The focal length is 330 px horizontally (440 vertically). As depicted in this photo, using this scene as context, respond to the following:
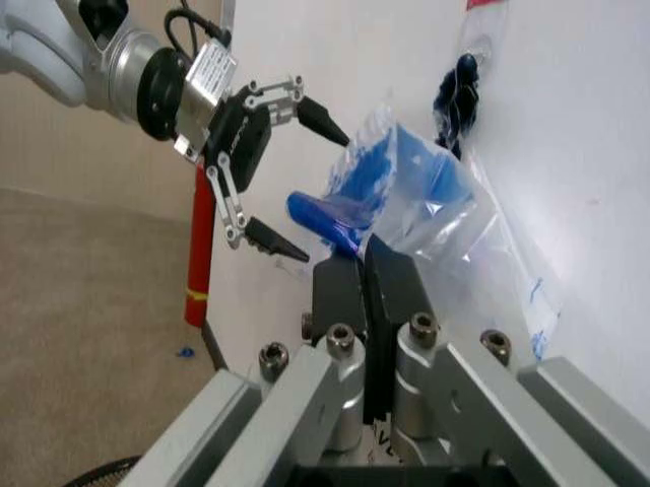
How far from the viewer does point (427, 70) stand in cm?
39.2

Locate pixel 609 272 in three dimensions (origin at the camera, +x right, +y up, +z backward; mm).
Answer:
(222, -15, -250)

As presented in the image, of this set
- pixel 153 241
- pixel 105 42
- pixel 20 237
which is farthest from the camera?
pixel 153 241

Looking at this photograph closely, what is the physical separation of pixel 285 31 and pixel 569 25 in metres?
0.527

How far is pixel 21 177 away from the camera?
5.766ft

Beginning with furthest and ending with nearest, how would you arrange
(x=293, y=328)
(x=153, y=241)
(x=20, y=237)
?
(x=153, y=241), (x=20, y=237), (x=293, y=328)

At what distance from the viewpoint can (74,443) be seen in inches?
26.59

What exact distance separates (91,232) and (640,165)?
6.224 feet

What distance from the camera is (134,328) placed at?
3.449 feet

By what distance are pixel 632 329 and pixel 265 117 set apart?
327mm

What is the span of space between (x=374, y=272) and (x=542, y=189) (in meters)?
0.257

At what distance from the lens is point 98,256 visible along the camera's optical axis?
4.571 ft

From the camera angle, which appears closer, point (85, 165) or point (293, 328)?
point (293, 328)

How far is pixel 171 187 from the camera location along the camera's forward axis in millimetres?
2023

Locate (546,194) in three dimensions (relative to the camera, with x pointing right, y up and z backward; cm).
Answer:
(19.7, 3.4, -28.5)

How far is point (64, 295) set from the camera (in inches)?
43.35

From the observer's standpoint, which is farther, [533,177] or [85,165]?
[85,165]

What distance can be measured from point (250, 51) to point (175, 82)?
22.96 inches

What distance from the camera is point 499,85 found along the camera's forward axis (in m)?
0.320

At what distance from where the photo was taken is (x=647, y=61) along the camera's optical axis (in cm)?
23.7

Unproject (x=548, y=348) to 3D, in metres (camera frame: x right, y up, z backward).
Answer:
(0.193, -0.065, -0.276)

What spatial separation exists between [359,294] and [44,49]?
0.372 metres
